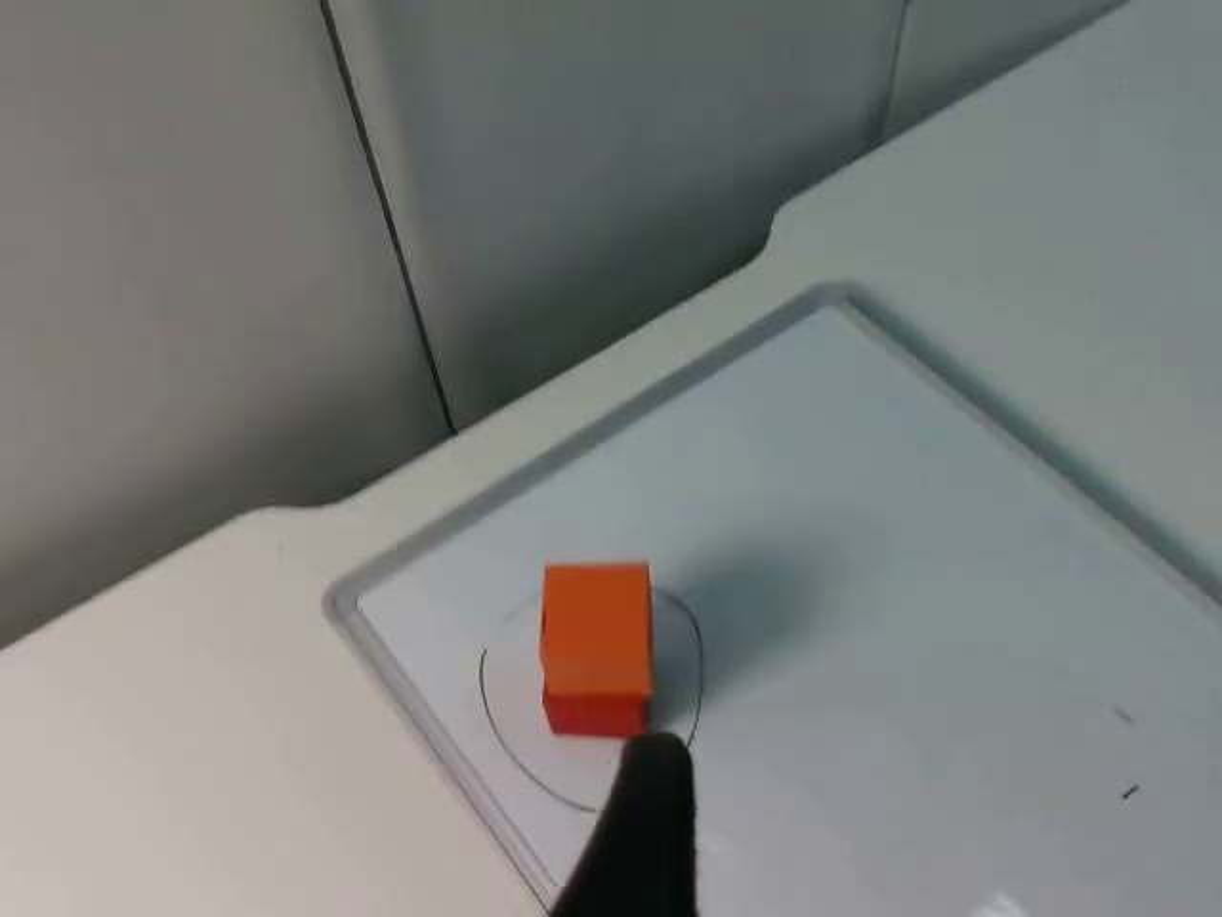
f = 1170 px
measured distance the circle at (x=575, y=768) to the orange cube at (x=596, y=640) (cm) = 10.7
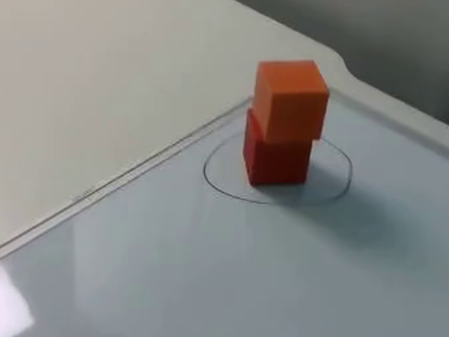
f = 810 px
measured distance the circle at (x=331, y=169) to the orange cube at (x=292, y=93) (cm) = 11.7
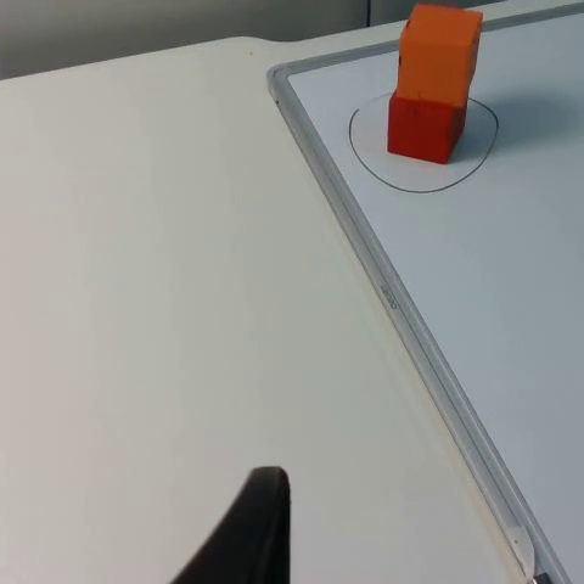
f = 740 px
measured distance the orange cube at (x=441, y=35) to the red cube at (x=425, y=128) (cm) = 7.1
